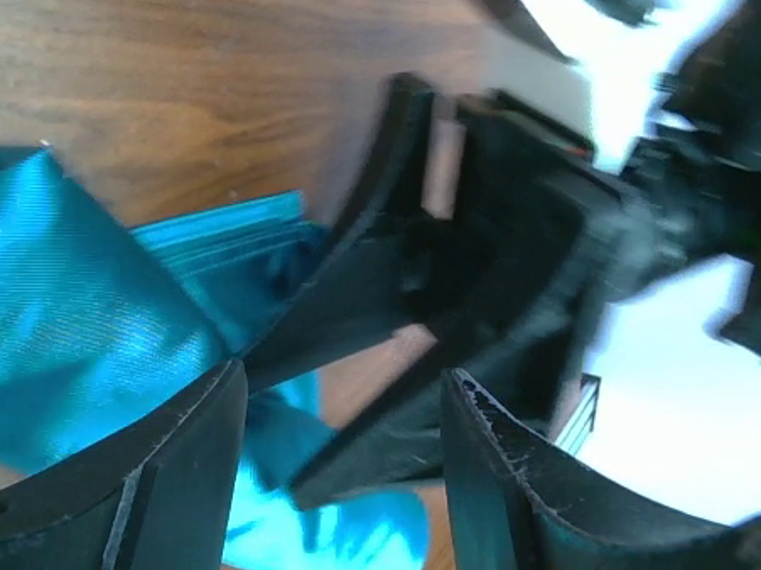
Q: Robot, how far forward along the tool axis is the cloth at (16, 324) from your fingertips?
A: The cloth at (16, 324): 0.3in.
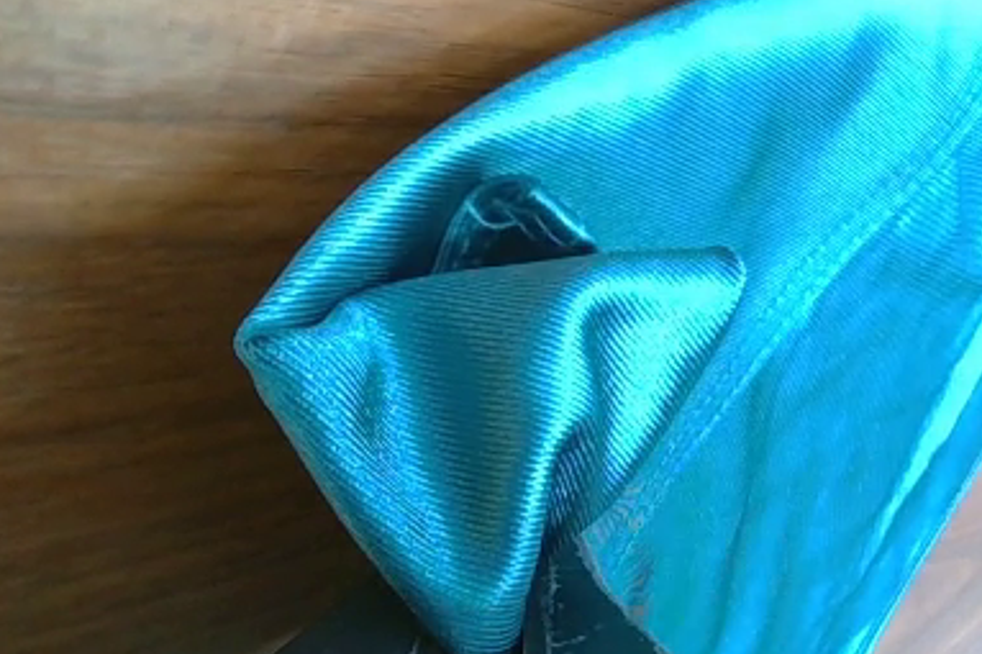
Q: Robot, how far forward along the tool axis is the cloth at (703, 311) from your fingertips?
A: The cloth: 0.3in.
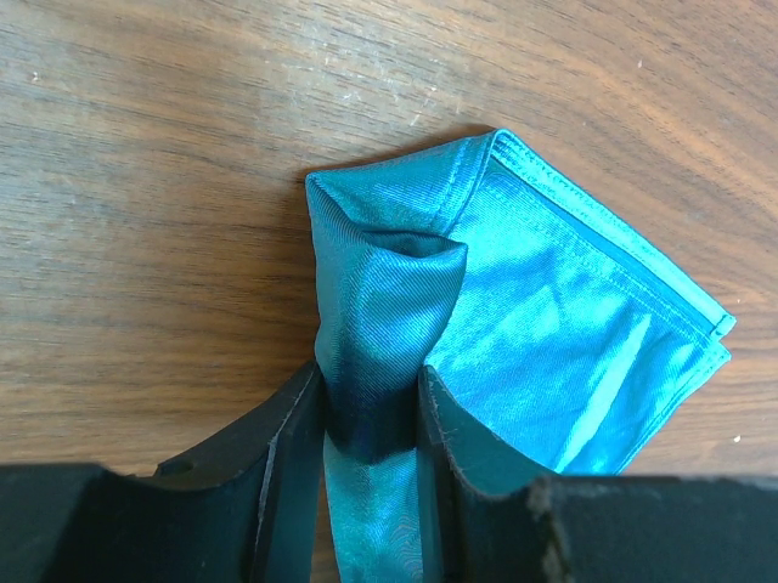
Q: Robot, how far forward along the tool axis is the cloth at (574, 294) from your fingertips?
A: The cloth: 1.5in.
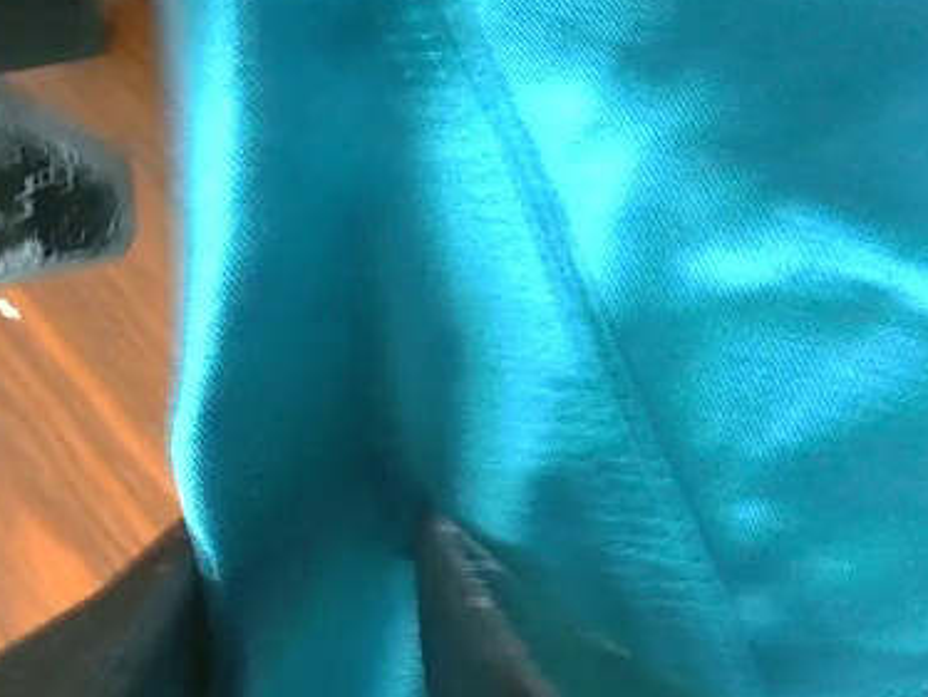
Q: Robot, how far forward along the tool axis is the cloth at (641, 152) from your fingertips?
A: The cloth at (641, 152): 0.6in.
